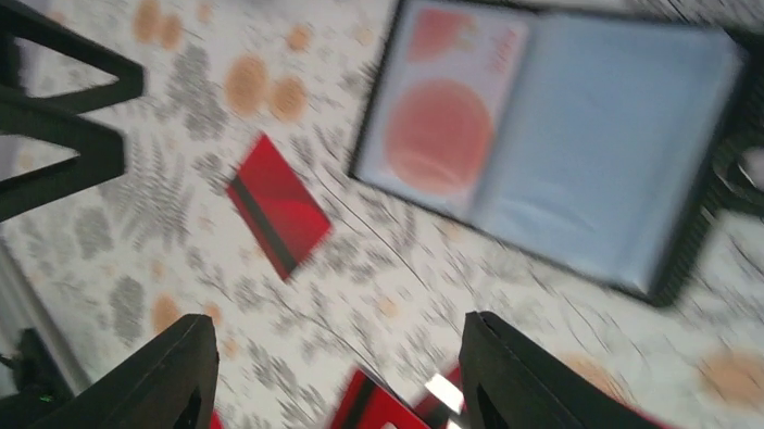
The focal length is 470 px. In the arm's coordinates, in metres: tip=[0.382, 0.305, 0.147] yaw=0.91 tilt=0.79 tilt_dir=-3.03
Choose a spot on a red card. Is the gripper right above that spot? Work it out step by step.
Red card: pixel (286, 219)
Spot straight below the gripper: (527, 270)
Offset right in the picture: about -0.143 m
Offset up in the picture: about 0.022 m
Picture right, in the arm's axes = (cos(yaw), sin(yaw)) = (cos(0.91), sin(0.91)) = (0.614, 0.790)
Picture up, in the arm's axes = (-sin(yaw), cos(yaw)) = (-0.790, 0.614)
Move = offset right * picture right + offset up * picture up = -0.143 * (0.614, 0.790) + 0.022 * (-0.790, 0.614) = (-0.105, -0.099) m
Goal = tip + move = (0.382, 0.305) + (-0.105, -0.099) = (0.277, 0.206) m
Length of the move = sqrt((-0.105)^2 + (-0.099)^2) = 0.144 m
Lined up (within 0.02 m)? 0.144 >= 0.02, so no
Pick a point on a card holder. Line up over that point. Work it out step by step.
Card holder: pixel (558, 116)
Spot straight below the gripper: (527, 270)
Offset right in the picture: about 0.017 m
Offset up in the picture: about 0.066 m
Picture right, in the arm's axes = (cos(yaw), sin(yaw)) = (cos(0.91), sin(0.91)) = (0.614, 0.790)
Picture up, in the arm's axes = (-sin(yaw), cos(yaw)) = (-0.790, 0.614)
Move = offset right * picture right + offset up * picture up = 0.017 * (0.614, 0.790) + 0.066 * (-0.790, 0.614) = (-0.042, 0.054) m
Goal = tip + move = (0.382, 0.305) + (-0.042, 0.054) = (0.340, 0.359) m
Length of the move = sqrt((-0.042)^2 + 0.054^2) = 0.068 m
Lined up already (within 0.02 m)? 0.068 >= 0.02, so no
